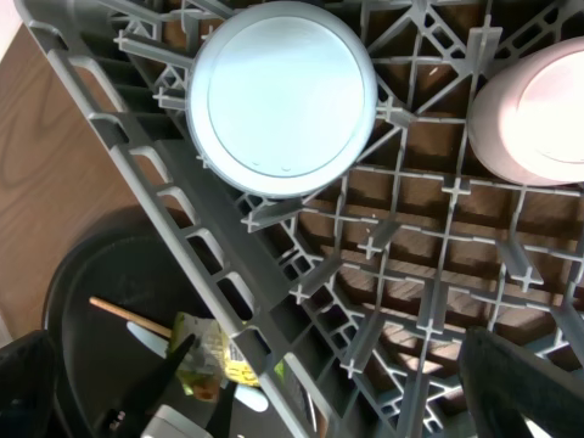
In camera coordinates, the point at x=163, y=331 has a depth of 0.402 metres.
Measured point to point, the point at x=298, y=332 and the point at x=461, y=290 are 0.121 metres apart.
In the real scene, the point at x=163, y=331 and the point at x=550, y=172 are separated by 0.359 metres, point to point.
Between the point at x=550, y=172 and the point at x=236, y=214, the one that comes first in depth is the point at x=550, y=172.
Seen from the camera, the point at x=257, y=411 lies at a depth of 0.382 metres.
The straight-line distance between the point at x=257, y=411 and the point at x=236, y=214 is 0.198 metres.
From the viewpoint of this photo, the point at x=279, y=326 is 0.294 metres away.
